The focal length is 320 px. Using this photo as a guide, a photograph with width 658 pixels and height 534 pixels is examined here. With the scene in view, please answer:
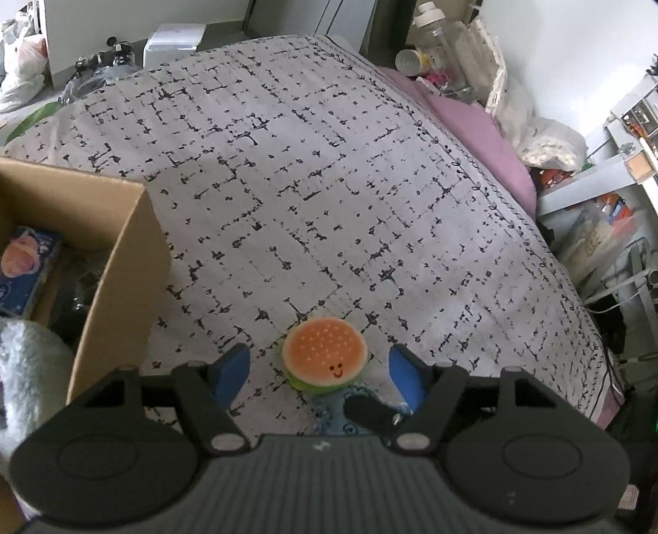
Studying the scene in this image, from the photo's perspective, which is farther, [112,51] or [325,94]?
[112,51]

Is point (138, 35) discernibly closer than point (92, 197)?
No

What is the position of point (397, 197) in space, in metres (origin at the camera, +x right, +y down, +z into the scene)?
(0.072, -0.073, 0.323)

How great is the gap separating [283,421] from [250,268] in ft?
0.385

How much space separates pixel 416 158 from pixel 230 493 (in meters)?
0.377

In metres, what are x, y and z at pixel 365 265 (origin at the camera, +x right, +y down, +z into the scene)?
(0.032, -0.002, 0.274)

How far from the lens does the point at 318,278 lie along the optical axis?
10.10 inches

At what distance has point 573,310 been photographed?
1.175 ft

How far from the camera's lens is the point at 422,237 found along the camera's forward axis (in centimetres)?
31.6

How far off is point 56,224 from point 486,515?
0.866 ft

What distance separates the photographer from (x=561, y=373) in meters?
0.307

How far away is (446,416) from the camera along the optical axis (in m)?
0.067

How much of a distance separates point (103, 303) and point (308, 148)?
0.255m

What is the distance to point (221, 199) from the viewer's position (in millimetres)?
259

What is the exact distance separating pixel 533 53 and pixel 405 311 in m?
0.831

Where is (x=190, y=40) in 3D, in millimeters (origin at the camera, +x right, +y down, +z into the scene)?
(-484, -812, 834)

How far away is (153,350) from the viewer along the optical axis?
0.189m

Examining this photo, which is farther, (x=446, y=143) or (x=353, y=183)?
(x=446, y=143)

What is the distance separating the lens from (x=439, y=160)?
0.373 meters

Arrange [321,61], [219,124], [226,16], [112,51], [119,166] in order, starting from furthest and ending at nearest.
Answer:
1. [226,16]
2. [112,51]
3. [321,61]
4. [219,124]
5. [119,166]

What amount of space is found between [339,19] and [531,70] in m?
0.692

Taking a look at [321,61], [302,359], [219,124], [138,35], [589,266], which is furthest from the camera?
[138,35]

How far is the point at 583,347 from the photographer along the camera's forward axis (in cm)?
34.9
